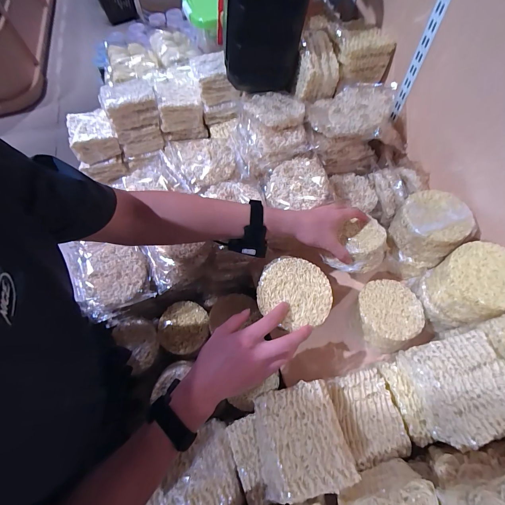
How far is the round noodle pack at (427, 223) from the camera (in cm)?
54.3
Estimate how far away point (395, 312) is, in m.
0.507
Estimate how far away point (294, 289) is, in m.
0.440
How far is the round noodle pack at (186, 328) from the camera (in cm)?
63.6
